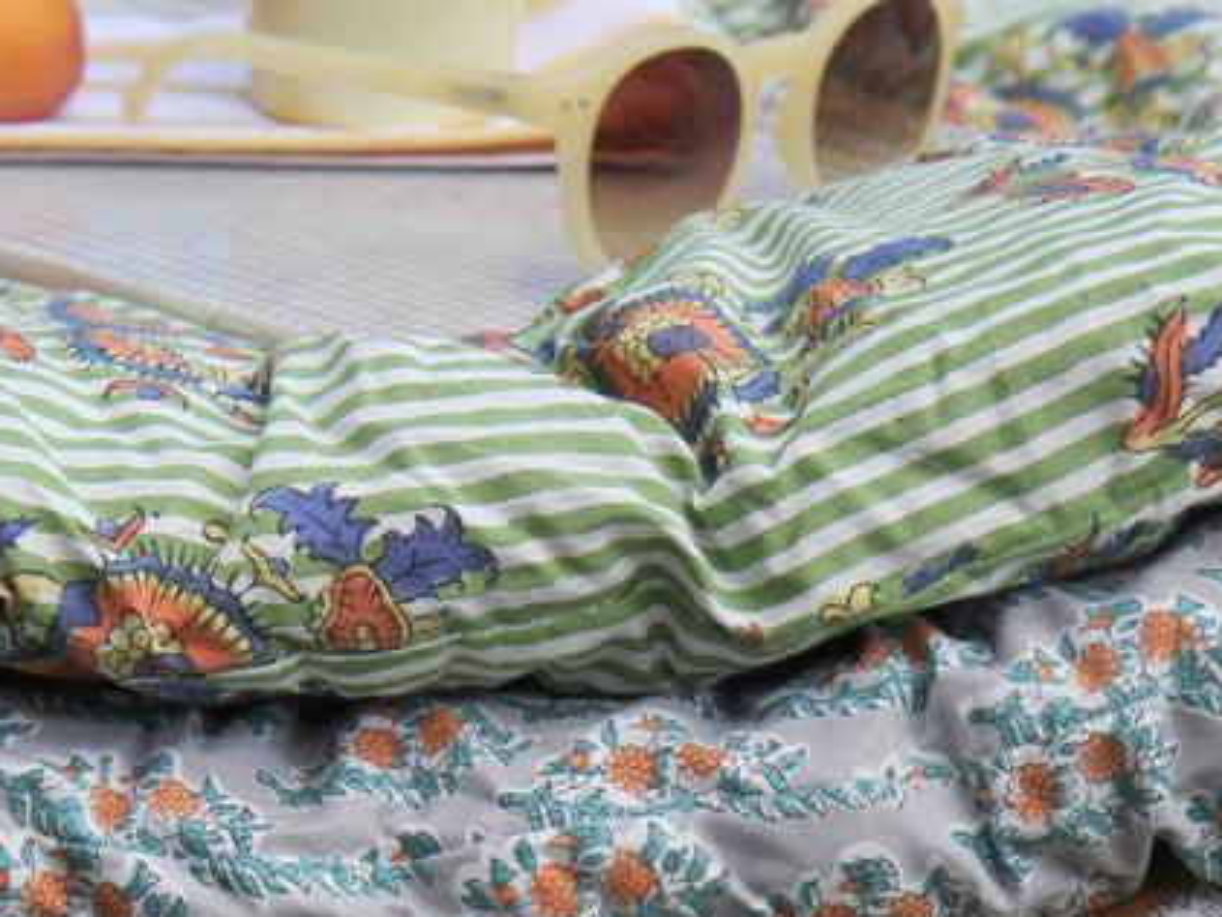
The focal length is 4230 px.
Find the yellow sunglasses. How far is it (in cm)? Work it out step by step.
Location: (674, 88)
Endpoints: (129, 105), (950, 68)
Size in the image = sqrt((950 - 129)^2 + (105 - 68)^2) = 822 px
True size ≈ 17.9 cm
Depth = focal length * true size / size in the image = 4230 * 17.9 / 822 = 92.1 cm
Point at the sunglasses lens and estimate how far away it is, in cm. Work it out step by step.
Location: (660, 146)
Endpoints: (608, 253), (712, 50)
Size in the image = sqrt((712 - 608)^2 + (253 - 50)^2) = 228 px
True size ≈ 4.9 cm
Depth = focal length * true size / size in the image = 4230 * 4.9 / 228 = 90.9 cm
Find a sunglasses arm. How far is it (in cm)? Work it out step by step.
Location: (338, 71)
Endpoints: (140, 56), (538, 91)
Size in the image = sqrt((538 - 140)^2 + (91 - 56)^2) = 400 px
True size ≈ 8.6 cm
Depth = focal length * true size / size in the image = 4230 * 8.6 / 400 = 90.9 cm
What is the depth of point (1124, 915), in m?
0.744
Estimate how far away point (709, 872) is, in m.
0.719
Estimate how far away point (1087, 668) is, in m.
0.728
